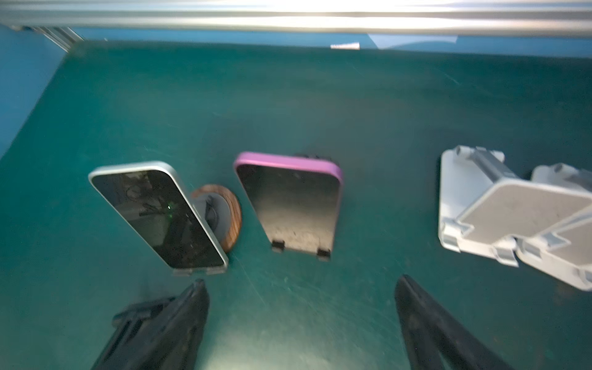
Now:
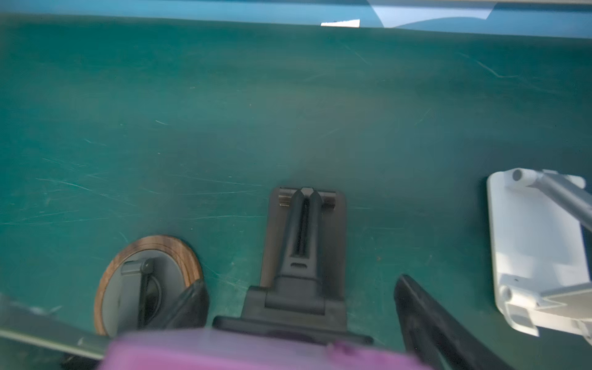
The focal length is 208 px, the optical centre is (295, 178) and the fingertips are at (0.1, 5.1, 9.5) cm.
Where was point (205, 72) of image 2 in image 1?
[248, 81]
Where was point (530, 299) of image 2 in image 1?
[457, 229]
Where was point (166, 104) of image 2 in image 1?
[221, 102]
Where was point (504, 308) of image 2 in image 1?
[440, 236]
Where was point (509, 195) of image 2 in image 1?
[454, 166]
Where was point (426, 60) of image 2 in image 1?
[407, 73]
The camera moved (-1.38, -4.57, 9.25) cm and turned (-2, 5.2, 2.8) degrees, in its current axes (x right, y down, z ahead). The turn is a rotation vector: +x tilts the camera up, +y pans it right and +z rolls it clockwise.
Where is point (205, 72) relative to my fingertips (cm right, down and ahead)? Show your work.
In image 1: (248, 81)
Lens distortion: small, but non-square pixels can throw off triangulation
Depth ≈ 25.1 cm
Right of the camera ≈ -10.9 cm
Down from the camera ≈ -11.9 cm
Offset = (right, down, depth) - fingertips = (-10.9, -11.9, 25.1) - (0.1, 5.1, 9.5) = (-11.0, -17.0, 15.6) cm
Would closing now pinch that exact spot? no
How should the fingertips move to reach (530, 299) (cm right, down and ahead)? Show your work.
In image 1: (457, 229)
Lens distortion: small
With the camera's turn undone = (457, 229) rotated by (2, -5.2, -2.8) degrees = (430, 211)
Shift in x = 430 - 530 = -100 px
Pixels from centre = 430 - 295 = 135 px
Depth = (focal length · move right - pixels from centre · move ahead) / shift = (208 · (-1.38) - 135 · 9.25) / (-100) = (-287.04 - 1248.75) / (-100) = -1535.79 / (-100) = 15.4 cm
Right of the camera ≈ 17.5 cm
Down from the camera ≈ 8.5 cm
Offset = (right, down, depth) - fingertips = (17.5, 8.5, 15.4) - (0.1, 5.1, 9.5) = (17.4, 3.4, 5.9) cm
Would closing now pinch that exact spot? no
